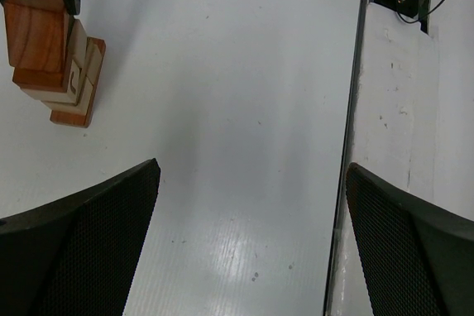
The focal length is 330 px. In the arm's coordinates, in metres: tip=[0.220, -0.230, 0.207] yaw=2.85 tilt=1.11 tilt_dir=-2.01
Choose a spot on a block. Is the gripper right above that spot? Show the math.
Block: pixel (37, 18)
Going straight down, the gripper lands at: (203, 183)
Error right in the image ≈ -0.120 m
Error up in the image ≈ 0.091 m
Image right, in the arm's axes = (cos(yaw), sin(yaw)) = (cos(2.85), sin(2.85)) = (-0.958, 0.287)
Image up, in the arm's axes = (-sin(yaw), cos(yaw)) = (-0.287, -0.958)
Move = error right × image right + error up × image up = -0.120 × (-0.958, 0.287) + 0.091 × (-0.287, -0.958) = (0.089, -0.122) m
Target = tip + move = (0.220, -0.230) + (0.089, -0.122) = (0.309, -0.352) m
Length of the move = √(0.089² + (-0.122)²) = 0.151 m
Lined up (within 0.02 m)? 0.151 ≥ 0.02, so no
